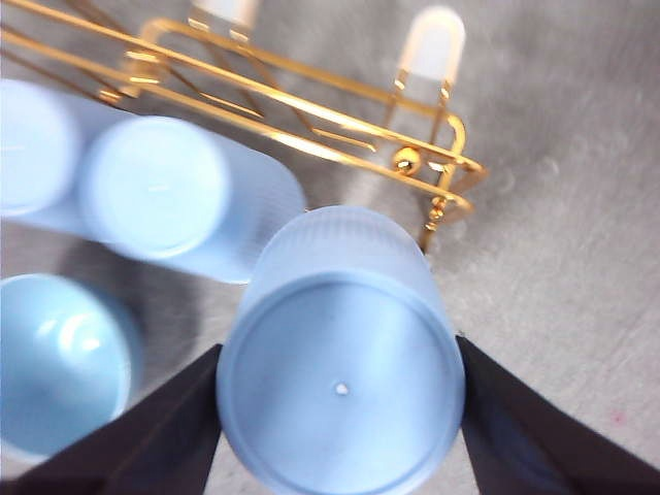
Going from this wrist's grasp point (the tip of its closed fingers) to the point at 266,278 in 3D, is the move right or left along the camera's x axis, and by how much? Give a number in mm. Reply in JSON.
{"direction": "left", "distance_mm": 18}

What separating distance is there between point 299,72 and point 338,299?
250 millimetres

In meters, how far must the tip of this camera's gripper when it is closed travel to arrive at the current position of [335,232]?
0.03

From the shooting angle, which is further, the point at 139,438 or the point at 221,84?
the point at 221,84

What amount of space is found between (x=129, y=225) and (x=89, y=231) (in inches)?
2.40

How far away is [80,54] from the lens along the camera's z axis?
0.33 metres

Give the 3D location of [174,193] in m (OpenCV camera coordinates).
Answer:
(-0.063, -0.020, 0.180)

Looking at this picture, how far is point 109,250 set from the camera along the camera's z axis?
1.108 feet

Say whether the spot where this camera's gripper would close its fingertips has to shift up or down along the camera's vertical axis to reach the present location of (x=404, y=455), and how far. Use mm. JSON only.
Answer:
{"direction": "down", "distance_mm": 17}

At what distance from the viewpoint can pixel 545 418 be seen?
0.08 meters

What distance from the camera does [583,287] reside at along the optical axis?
0.983 feet

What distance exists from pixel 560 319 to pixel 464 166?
0.383 feet

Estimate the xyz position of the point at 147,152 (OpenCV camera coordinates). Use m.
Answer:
(-0.073, -0.036, 0.180)

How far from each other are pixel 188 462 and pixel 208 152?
11.6 cm

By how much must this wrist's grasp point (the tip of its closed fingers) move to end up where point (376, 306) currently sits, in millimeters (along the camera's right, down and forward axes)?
(7, -16, -22)

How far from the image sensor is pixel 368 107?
1.021 feet

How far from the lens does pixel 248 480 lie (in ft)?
1.10

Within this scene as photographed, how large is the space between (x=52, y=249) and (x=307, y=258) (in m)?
0.31

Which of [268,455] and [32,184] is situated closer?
[268,455]

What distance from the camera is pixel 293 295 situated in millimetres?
102

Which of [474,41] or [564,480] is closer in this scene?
[564,480]

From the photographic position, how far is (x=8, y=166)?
0.620ft

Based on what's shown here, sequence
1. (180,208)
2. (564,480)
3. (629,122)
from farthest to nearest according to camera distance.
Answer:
(629,122) > (180,208) > (564,480)

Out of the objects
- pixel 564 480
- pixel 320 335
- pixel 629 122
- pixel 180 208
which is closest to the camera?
pixel 564 480

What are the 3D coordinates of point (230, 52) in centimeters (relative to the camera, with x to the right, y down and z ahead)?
(-7.3, -13.2, 31.8)

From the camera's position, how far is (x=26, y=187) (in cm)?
19.0

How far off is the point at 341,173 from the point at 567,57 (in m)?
0.16
